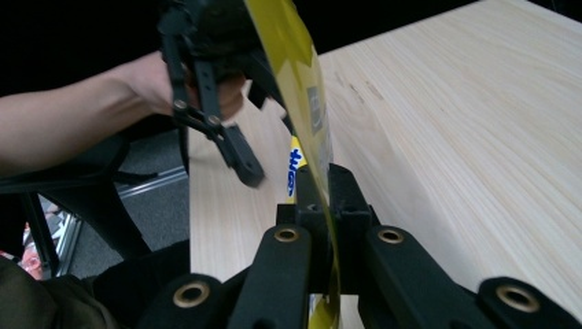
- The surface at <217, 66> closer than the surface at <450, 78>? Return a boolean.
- True
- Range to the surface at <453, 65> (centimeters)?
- 43.1 centimetres
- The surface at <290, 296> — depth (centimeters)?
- 5.5 centimetres
